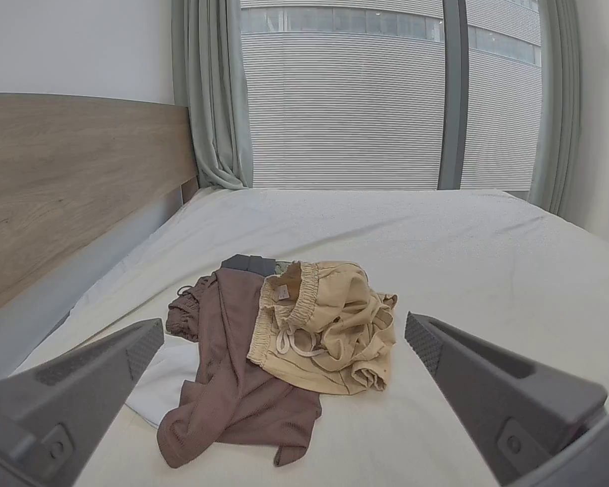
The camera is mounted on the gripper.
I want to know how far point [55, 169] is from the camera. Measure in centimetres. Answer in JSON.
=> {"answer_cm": 42}
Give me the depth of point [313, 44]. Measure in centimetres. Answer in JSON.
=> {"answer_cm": 121}
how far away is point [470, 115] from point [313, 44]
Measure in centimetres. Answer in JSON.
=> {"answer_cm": 108}
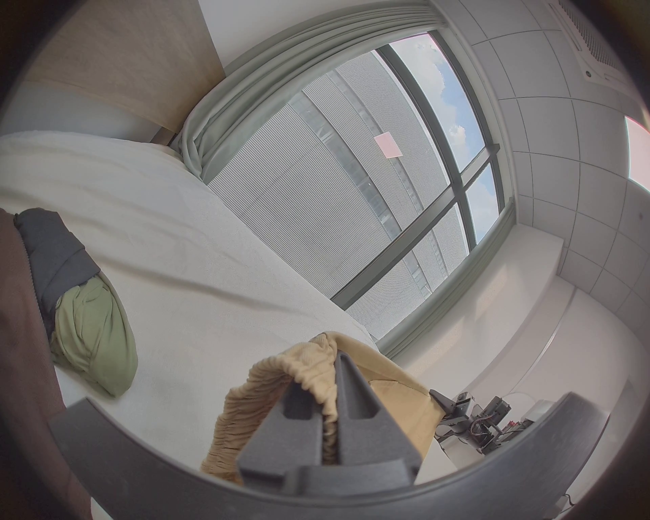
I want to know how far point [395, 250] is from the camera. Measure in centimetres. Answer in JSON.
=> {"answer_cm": 141}
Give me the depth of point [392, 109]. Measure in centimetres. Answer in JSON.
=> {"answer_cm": 98}
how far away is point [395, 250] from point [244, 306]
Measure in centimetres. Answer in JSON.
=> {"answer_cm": 129}
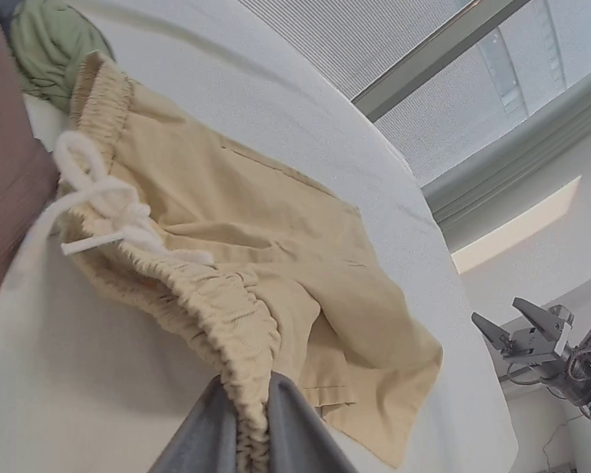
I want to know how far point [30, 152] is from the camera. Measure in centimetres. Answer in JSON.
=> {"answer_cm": 14}
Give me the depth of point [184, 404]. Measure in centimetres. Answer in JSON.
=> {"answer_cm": 18}
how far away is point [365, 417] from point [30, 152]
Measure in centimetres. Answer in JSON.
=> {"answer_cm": 38}
